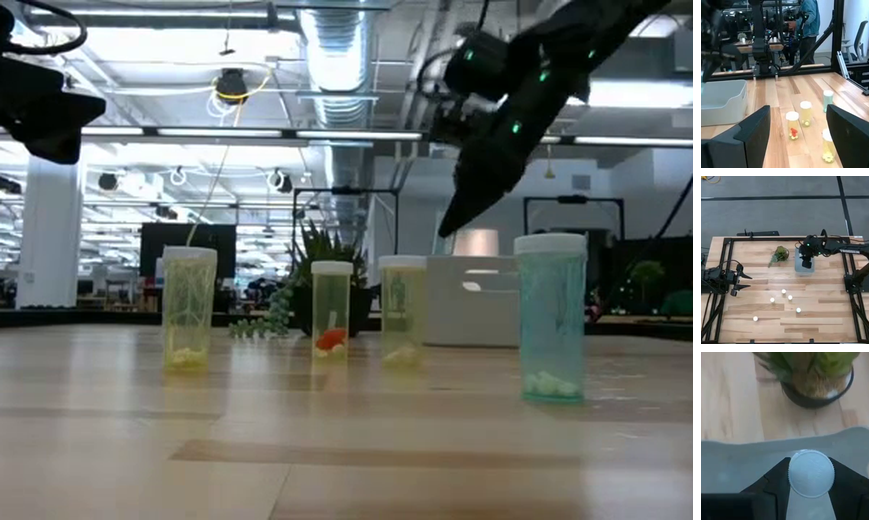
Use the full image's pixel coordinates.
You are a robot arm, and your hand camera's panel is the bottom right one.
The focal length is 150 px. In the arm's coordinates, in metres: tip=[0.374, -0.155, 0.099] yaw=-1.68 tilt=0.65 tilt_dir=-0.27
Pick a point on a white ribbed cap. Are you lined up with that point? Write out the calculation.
White ribbed cap: pixel (811, 474)
Going straight down, the gripper lands at: (808, 462)
Gap right in the image ≈ -0.005 m
Gap up in the image ≈ -0.010 m
Image right, in the arm's axes = (cos(yaw), sin(yaw)) = (cos(-1.68), sin(-1.68)) = (-0.109, -0.994)
Image up, in the arm's axes = (-sin(yaw), cos(yaw)) = (0.994, -0.109)
Move = gap right × image right + gap up × image up = -0.005 × (-0.109, -0.994) + (-0.010) × (0.994, -0.109) = (-0.009, 0.006) m
New position = tip + move = (0.374, -0.155) + (-0.009, 0.006) = (0.365, -0.149) m
Distance to move = √((-0.009)² + 0.006²) = 0.011 m
Lined up (within 0.02 m)? 0.011 < 0.02, so yes
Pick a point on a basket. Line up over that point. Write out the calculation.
Basket: pixel (727, 468)
Going straight down, the gripper lands at: (808, 462)
Gap right in the image ≈ -0.088 m
Gap up in the image ≈ 0.002 m
Image right, in the arm's axes = (cos(yaw), sin(yaw)) = (cos(-1.68), sin(-1.68)) = (-0.109, -0.994)
Image up, in the arm's axes = (-sin(yaw), cos(yaw)) = (0.994, -0.109)
Move = gap right × image right + gap up × image up = -0.088 × (-0.109, -0.994) + 0.002 × (0.994, -0.109) = (0.012, 0.087) m
New position = tip + move = (0.374, -0.155) + (0.012, 0.087) = (0.386, -0.068) m
Distance to move = √(0.012² + 0.087²) = 0.088 m
Already lined up (within 0.02 m)? 0.088 ≥ 0.02, so no
